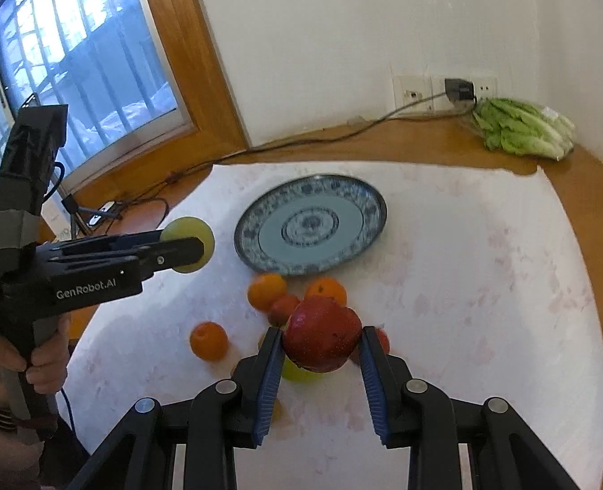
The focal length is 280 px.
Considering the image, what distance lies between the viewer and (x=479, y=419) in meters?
0.054

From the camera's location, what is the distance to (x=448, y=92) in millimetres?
439

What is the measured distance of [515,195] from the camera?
0.904 ft

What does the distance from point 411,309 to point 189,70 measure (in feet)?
1.821

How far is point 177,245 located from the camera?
17.6 centimetres

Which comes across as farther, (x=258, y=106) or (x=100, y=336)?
(x=258, y=106)

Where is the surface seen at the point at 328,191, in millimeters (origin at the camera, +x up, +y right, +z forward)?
(70, 34, 359)

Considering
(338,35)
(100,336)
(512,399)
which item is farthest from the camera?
(338,35)

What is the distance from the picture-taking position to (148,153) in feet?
1.811

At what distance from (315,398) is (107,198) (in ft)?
2.404

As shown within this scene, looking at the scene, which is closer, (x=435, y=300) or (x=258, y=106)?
(x=435, y=300)

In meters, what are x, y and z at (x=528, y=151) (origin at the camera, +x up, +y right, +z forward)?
(0.169, 0.374, 0.328)

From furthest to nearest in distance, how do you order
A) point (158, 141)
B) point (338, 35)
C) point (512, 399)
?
1. point (158, 141)
2. point (338, 35)
3. point (512, 399)

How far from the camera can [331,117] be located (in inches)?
21.42

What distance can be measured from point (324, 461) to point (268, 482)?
1.84 inches

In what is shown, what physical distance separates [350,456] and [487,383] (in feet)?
0.380

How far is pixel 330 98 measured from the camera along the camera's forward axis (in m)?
0.515

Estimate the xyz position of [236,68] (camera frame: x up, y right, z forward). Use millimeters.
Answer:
(349, -134, 456)

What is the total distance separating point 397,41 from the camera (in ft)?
1.382

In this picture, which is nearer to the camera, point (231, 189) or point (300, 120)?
point (231, 189)

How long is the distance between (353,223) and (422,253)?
8.6 centimetres

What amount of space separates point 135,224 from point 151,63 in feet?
1.688

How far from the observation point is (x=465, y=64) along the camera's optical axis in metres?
0.430
